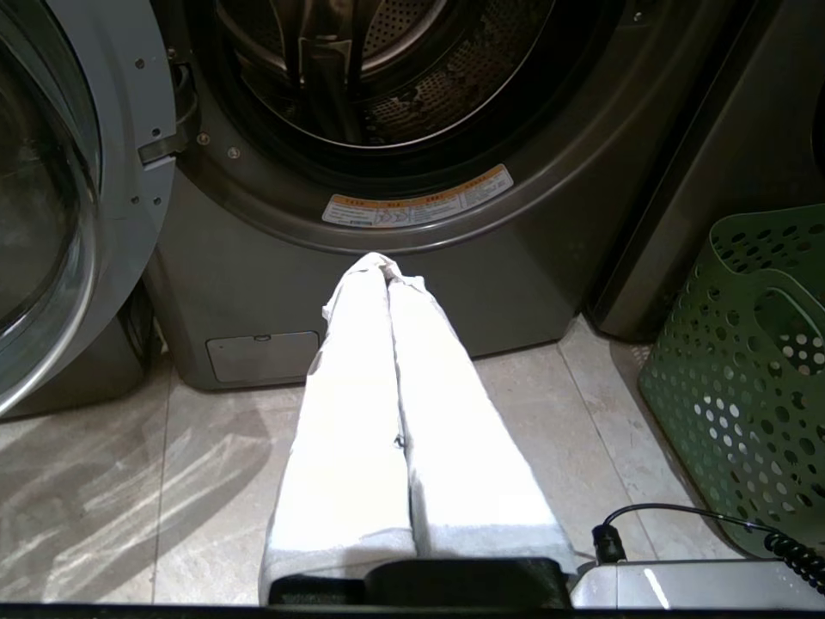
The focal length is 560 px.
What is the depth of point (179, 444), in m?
0.89
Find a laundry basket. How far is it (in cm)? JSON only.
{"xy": [760, 376], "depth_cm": 65.2}
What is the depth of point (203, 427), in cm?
90.3
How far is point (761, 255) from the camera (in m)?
0.80
